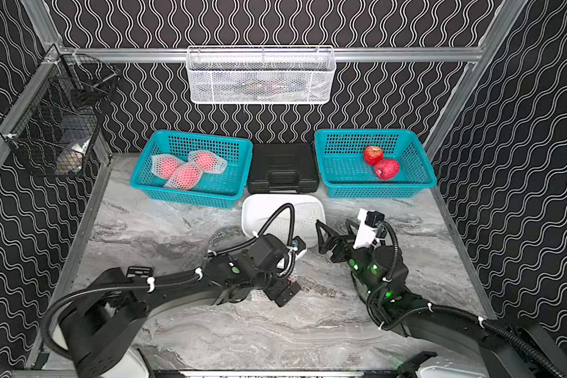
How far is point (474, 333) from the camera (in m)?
0.495
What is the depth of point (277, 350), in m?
0.817
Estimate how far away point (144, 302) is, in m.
0.464
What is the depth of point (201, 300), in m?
0.559
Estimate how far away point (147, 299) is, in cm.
47.3
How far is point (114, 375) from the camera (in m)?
0.556
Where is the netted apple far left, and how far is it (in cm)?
(163, 164), 109.9 cm
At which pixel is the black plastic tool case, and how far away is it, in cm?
(275, 168), 111.4 cm
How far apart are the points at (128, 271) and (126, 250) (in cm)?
7.5
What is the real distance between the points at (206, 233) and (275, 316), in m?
0.327
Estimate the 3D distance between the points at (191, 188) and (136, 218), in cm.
20.1
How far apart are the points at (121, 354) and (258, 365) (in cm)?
43.4
